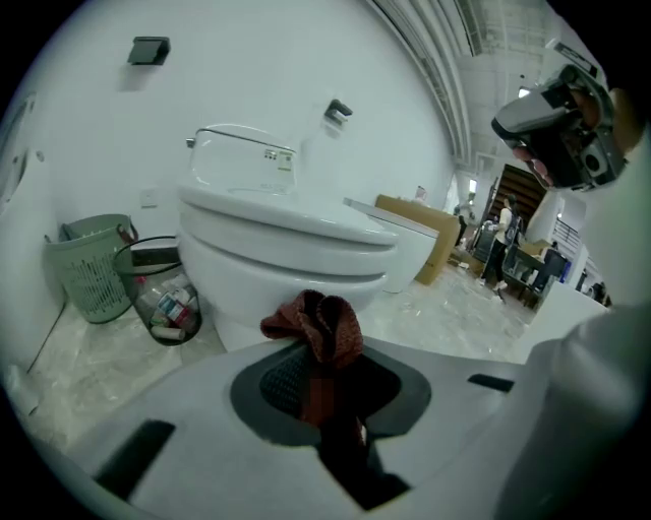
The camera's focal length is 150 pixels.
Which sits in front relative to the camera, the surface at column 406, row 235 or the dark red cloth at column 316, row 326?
dark red cloth at column 316, row 326
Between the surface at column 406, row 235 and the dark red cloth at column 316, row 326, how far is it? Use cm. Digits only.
85.4
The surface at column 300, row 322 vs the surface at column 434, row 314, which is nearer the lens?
surface at column 300, row 322
